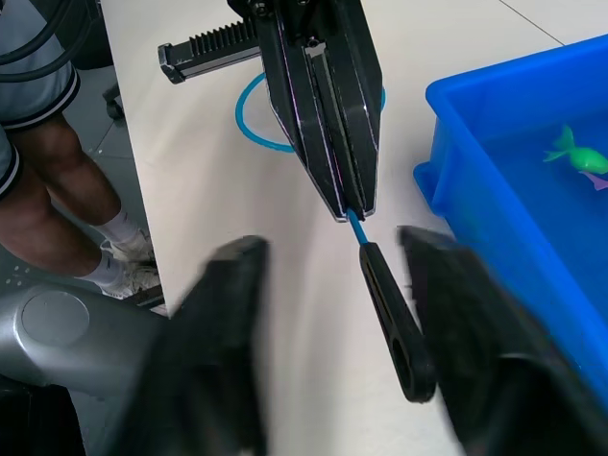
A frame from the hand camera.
Prompt: Point x=581, y=302 is how far from the camera?
a: 0.046 meters
b: 0.082 meters
c: 0.146 meters
Response: c

Prompt: What's the depth to point x=212, y=233?
a: 0.147 meters
b: 0.076 meters
c: 0.283 meters
d: 0.545 meters
Response: c

Prompt: What's the camera depth reading for point x=235, y=250?
a: 0.163 meters
b: 0.079 meters
Response: b

Prompt: How much distance separates the camera from point x=244, y=257?
a: 0.157 meters
b: 0.077 meters
Response: b

Prompt: Point x=244, y=257 is how far from point x=581, y=302?
a: 0.271 meters
b: 0.142 meters
Response: b

